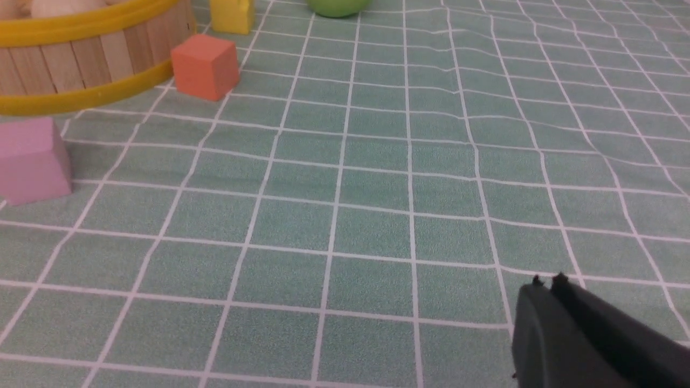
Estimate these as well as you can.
Of the basket wall at (x=81, y=60) and the point at (x=628, y=108), which has the smaller depth?
Answer: The basket wall at (x=81, y=60) is in front.
Please report the distance between the lens and the point at (x=81, y=167). Give it in centimetres.
Answer: Somewhere near 32.7 centimetres.
Does the point at (x=476, y=105) appear deeper in the image than the point at (x=629, y=307)? Yes or no?
Answer: Yes
The point at (x=127, y=331) — depth (centimetres)?
Answer: 24.4 centimetres from the camera.
What is the distance between the camera and the point at (x=59, y=172) (centimetres)?
Answer: Looks like 29.5 centimetres.
Taking depth into account, what's the distance between the basket wall at (x=81, y=60) and the point at (x=638, y=207) (centimetres)?
Answer: Estimated: 39.3 centimetres.
At what distance from the camera does the point at (x=638, y=207) appear (centimetres)?
Answer: About 32.7 centimetres.
